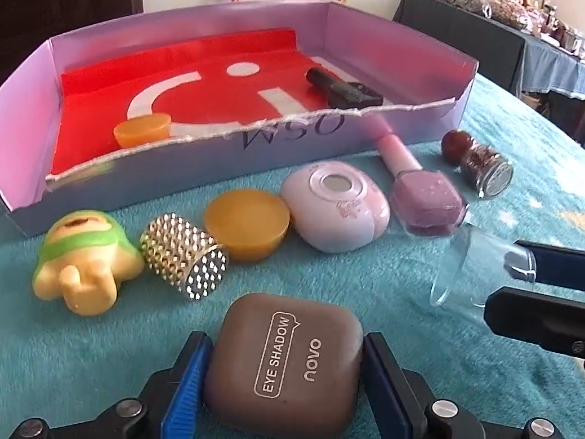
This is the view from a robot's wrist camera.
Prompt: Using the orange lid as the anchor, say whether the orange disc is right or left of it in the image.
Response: right

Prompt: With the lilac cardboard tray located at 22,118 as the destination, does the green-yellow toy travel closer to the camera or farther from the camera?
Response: farther

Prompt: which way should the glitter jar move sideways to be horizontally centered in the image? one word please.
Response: left

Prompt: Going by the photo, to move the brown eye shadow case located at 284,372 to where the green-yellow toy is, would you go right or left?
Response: left

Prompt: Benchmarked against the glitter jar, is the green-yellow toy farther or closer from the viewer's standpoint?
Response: closer

